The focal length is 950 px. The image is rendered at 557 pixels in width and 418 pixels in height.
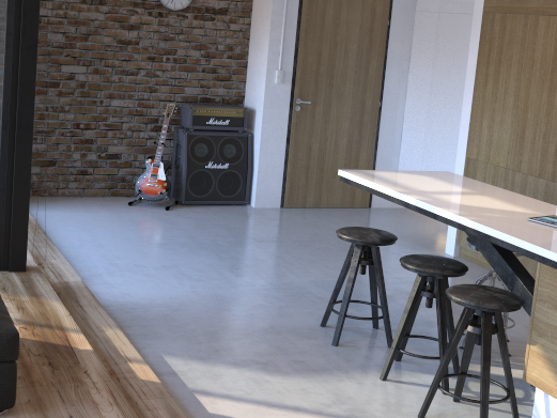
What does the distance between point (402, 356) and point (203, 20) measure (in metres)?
4.67

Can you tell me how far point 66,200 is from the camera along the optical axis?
8.62 meters

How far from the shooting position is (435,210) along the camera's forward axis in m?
4.99

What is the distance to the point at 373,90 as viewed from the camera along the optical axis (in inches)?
367

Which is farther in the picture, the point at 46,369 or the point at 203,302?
the point at 203,302

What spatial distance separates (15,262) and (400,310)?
2.46m

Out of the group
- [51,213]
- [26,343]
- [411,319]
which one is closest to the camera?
[26,343]

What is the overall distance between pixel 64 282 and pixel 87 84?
3.25m

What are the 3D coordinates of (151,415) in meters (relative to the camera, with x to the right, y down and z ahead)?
(-0.54, 0.87, 4.07)

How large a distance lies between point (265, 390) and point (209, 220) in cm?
374

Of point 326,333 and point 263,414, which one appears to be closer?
point 263,414

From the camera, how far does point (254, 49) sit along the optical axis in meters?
9.05

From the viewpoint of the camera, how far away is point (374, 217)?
9141 millimetres

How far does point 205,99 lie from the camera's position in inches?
359

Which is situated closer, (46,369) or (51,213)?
(46,369)

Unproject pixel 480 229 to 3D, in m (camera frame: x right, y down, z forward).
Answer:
(0.98, 0.10, 4.65)

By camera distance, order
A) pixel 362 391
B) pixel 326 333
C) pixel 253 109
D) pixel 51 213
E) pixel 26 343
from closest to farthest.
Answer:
pixel 26 343 → pixel 362 391 → pixel 326 333 → pixel 51 213 → pixel 253 109

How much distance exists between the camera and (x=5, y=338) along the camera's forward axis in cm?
361

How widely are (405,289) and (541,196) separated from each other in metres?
1.20

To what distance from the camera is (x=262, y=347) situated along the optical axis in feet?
17.4

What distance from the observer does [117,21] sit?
8.59m

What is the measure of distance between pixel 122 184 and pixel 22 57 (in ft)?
12.1

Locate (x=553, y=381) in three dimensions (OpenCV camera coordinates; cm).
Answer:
(119, 74, 421)
